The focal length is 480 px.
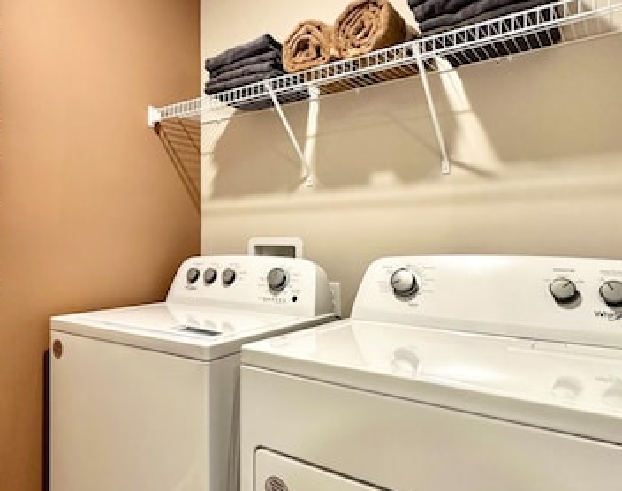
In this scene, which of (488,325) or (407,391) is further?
(488,325)

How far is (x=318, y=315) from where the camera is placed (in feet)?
5.11

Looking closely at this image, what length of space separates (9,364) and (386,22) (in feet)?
5.09

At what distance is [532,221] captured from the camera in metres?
1.56

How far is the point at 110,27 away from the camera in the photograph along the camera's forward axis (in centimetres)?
174

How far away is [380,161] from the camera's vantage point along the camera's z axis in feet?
5.85

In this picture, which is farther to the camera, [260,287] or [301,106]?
[301,106]

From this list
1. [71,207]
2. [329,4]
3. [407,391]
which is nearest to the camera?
[407,391]

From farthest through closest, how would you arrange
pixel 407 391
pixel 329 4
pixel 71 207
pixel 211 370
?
pixel 329 4
pixel 71 207
pixel 211 370
pixel 407 391

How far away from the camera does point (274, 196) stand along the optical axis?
78.5 inches

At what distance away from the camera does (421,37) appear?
1.46 metres

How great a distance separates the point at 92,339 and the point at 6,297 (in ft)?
1.14

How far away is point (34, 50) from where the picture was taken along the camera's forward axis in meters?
1.46

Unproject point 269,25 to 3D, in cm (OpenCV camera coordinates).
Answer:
(-19, -92, 201)

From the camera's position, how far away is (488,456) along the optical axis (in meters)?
0.82

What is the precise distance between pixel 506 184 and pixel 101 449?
142cm

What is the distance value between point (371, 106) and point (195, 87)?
2.87ft

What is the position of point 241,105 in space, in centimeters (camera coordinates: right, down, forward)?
(-29, -55, 187)

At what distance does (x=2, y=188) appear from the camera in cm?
136

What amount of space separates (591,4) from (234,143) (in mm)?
1255

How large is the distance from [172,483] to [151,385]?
0.23 metres

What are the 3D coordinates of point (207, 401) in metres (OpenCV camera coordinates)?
(-0.25, 0.36, 1.09)
